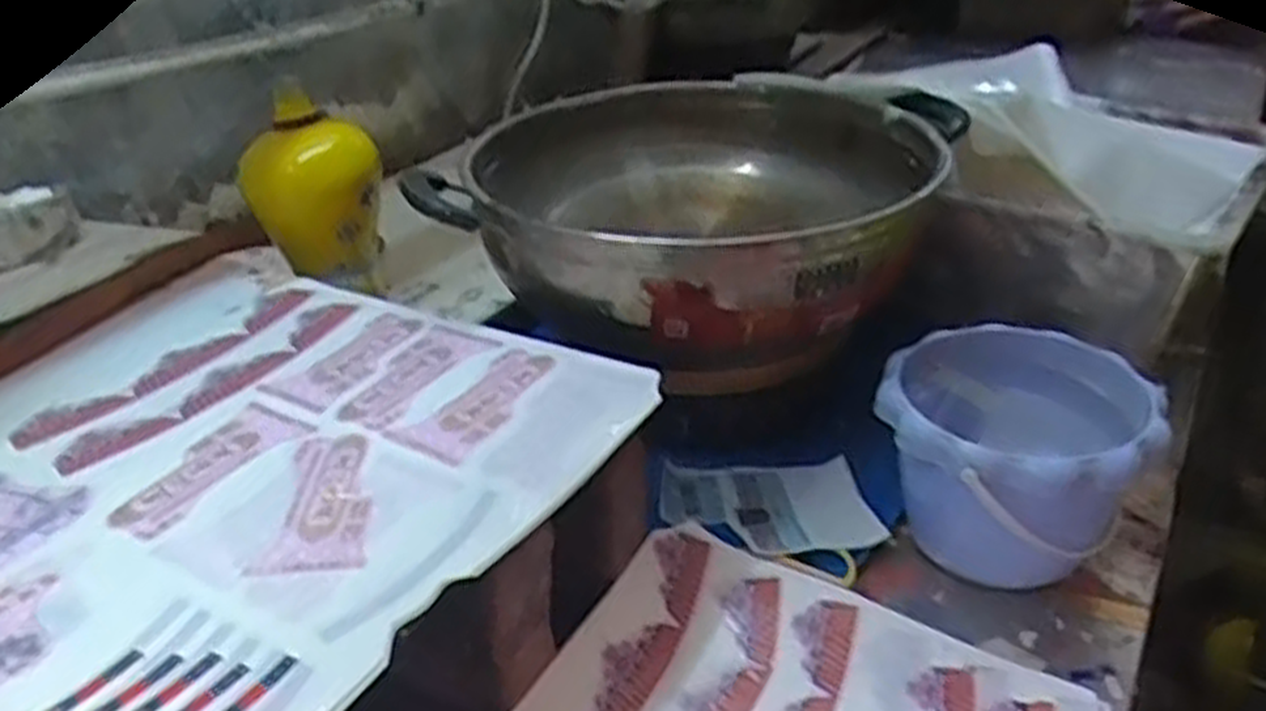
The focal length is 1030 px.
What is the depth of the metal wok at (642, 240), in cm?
76.1
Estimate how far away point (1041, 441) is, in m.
0.57
